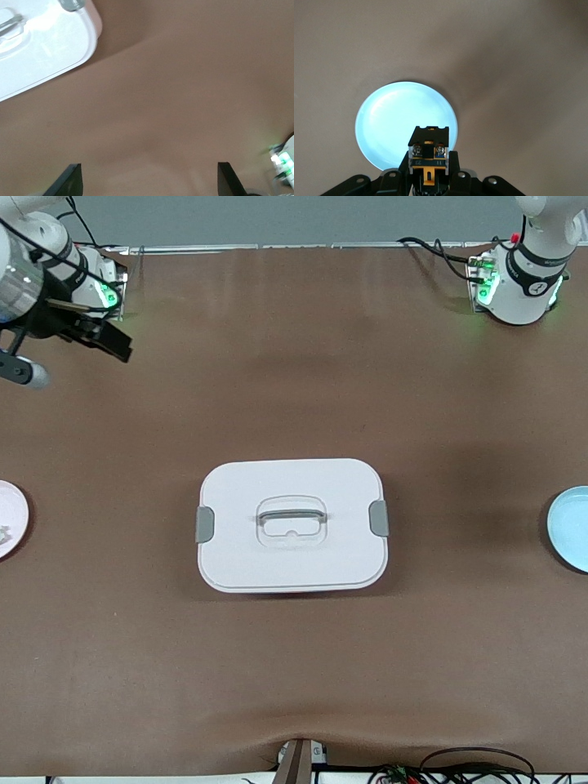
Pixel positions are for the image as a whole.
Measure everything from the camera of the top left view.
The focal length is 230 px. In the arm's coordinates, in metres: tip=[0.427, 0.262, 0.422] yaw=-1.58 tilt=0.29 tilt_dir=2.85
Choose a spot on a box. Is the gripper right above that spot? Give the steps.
Box: at (27, 65)
Spot straight below the gripper: (173, 41)
Offset right in the image ≈ -0.276 m
Offset up in the image ≈ -0.016 m
Image right, in the arm's axes = (cos(yaw), sin(yaw)) = (cos(-1.58), sin(-1.58)) = (-0.009, -1.000)
Image up, in the arm's axes = (-sin(yaw), cos(yaw)) = (1.000, -0.009)
Move = offset right · image right + offset up · image up = -0.276 · (-0.009, -1.000) + (-0.016) · (1.000, -0.009) = (-0.014, 0.276) m
New position = tip + move = (0.427, 0.262) + (-0.014, 0.276) = (0.413, 0.538) m
Length of the move = √((-0.014)² + 0.276²) = 0.276 m
Lined up (within 0.02 m)? 0.276 ≥ 0.02, so no
